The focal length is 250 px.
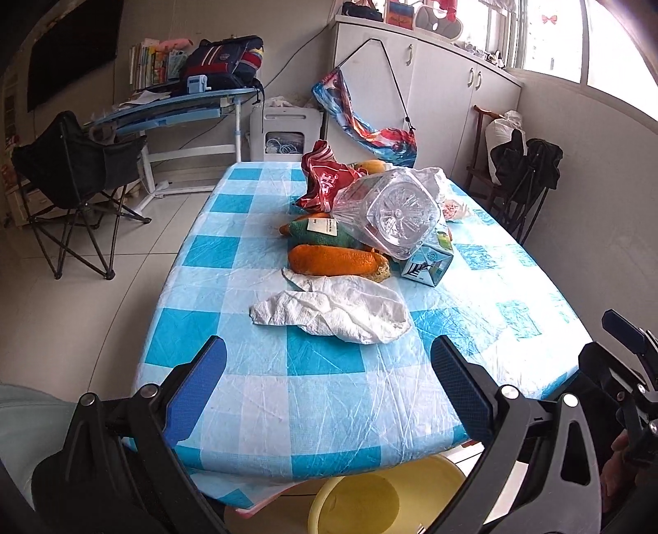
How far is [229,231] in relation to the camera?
0.283 meters

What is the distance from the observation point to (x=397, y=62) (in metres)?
0.908

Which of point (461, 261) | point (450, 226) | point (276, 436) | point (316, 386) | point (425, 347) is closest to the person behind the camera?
point (276, 436)

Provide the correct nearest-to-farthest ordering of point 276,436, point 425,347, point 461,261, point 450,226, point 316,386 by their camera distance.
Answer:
point 276,436, point 316,386, point 425,347, point 461,261, point 450,226

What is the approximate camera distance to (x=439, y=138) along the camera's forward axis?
3.953ft

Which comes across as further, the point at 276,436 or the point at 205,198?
the point at 205,198

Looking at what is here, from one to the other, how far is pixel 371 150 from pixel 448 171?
1.790 feet

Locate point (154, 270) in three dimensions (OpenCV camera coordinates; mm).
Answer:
(-662, 14, 806)

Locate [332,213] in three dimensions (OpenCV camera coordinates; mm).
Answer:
(6, -58, 273)

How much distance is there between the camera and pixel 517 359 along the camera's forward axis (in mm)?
175

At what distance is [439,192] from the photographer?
255mm

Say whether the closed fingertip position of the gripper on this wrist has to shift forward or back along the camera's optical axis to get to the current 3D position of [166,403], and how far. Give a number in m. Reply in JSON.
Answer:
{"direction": "back", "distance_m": 0.071}

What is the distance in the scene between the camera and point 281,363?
0.551 ft

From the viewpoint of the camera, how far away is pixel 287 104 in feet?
3.485

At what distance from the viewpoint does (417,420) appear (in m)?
0.140

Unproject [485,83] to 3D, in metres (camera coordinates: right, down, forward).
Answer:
(0.915, -1.063, 0.952)

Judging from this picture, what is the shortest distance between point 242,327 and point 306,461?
0.111m

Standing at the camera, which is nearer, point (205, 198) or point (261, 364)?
point (261, 364)

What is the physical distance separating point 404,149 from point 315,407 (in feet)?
4.308

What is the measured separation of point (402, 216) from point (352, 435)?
153mm

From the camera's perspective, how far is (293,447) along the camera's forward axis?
0.398 feet

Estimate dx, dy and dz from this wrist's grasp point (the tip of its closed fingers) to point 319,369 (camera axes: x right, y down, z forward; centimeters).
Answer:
(-0.5, 3.7, 3.7)

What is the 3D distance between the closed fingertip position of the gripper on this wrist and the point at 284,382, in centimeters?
5.8

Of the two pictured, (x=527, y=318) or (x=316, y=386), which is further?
(x=527, y=318)

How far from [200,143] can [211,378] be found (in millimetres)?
1544

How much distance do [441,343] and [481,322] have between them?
0.153 m

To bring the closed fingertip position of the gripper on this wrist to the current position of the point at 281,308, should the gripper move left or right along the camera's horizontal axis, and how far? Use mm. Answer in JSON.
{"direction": "left", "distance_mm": 36}
